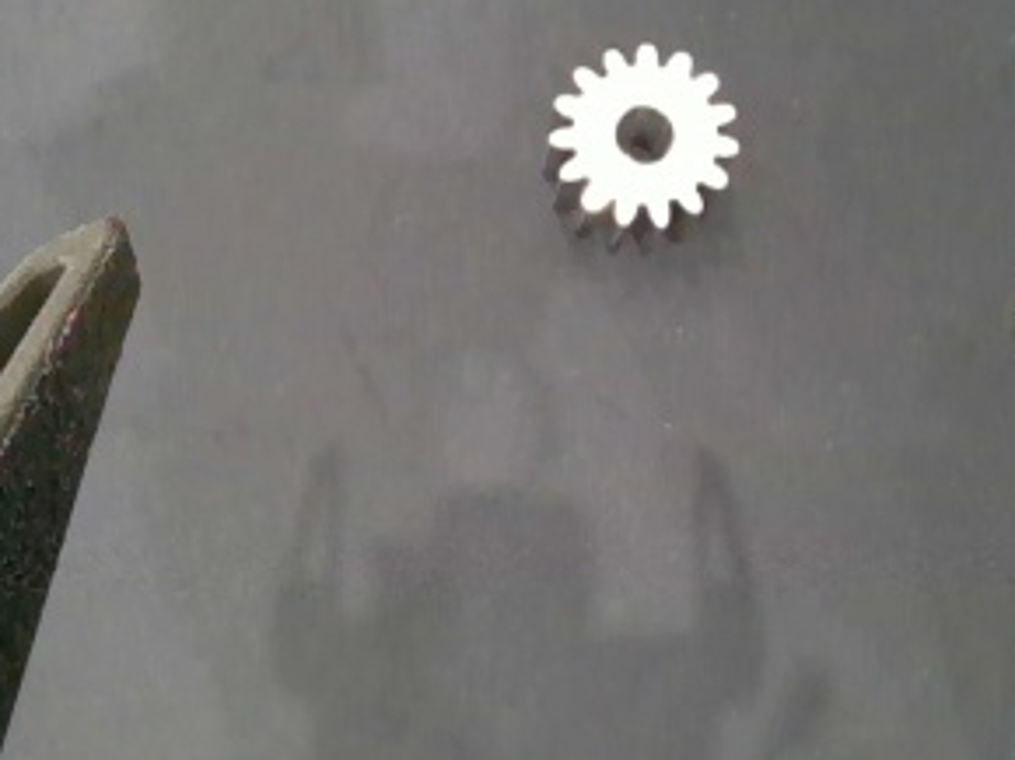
Measured across, the smaller gear @ [638, 145] comes to 4.6 cm.
